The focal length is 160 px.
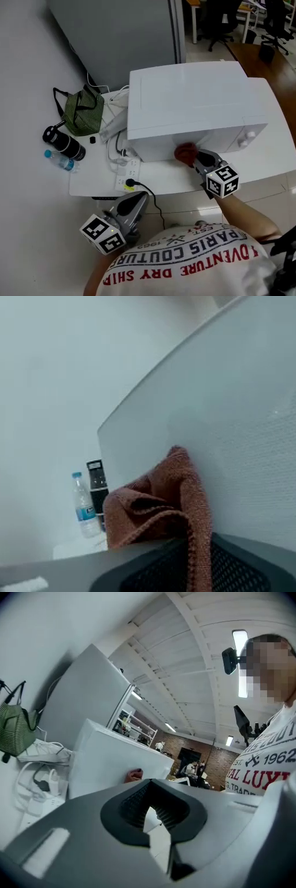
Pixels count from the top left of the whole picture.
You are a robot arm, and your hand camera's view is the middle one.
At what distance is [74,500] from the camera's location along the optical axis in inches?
22.88

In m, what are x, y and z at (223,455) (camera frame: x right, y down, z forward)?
(0.045, 0.007, 0.091)

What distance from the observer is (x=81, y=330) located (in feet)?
2.59

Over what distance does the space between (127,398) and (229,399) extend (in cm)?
11.9

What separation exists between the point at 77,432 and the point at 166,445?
0.61 meters

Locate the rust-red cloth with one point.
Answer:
(169, 505)

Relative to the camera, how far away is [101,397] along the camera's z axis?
0.76 metres

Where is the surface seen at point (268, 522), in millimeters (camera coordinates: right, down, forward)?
(66, 46, 71)

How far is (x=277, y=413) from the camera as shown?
2.39 inches

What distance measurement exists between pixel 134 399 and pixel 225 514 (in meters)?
0.13

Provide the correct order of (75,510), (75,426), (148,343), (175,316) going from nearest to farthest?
(75,510) < (75,426) < (148,343) < (175,316)

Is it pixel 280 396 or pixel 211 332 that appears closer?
pixel 280 396

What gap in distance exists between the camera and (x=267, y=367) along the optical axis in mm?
61

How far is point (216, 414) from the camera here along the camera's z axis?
0.301ft

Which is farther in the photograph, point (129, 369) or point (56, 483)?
point (129, 369)

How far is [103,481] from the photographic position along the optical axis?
1.971 feet

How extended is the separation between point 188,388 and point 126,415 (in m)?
0.09

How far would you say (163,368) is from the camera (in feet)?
0.41
